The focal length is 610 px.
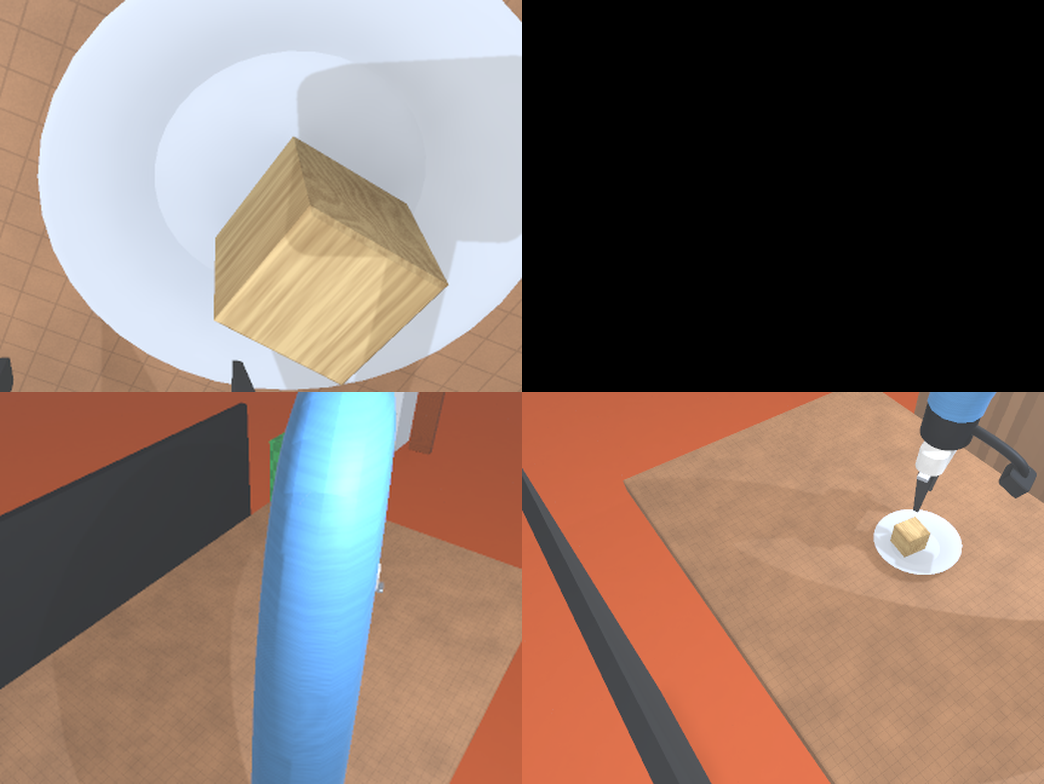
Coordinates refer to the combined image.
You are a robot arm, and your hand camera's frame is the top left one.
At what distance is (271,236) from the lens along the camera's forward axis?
16.0 centimetres

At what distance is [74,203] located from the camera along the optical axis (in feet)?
0.595

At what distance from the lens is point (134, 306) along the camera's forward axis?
20.3 centimetres

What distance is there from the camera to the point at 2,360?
0.142 m

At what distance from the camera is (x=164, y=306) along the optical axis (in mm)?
207

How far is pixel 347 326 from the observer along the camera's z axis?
0.167 m

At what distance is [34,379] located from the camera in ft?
0.784

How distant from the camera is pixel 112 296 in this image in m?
0.199
